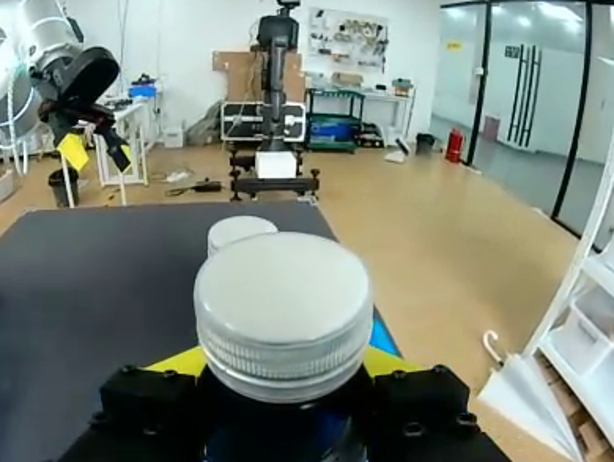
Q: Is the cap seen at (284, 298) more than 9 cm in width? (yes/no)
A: No.
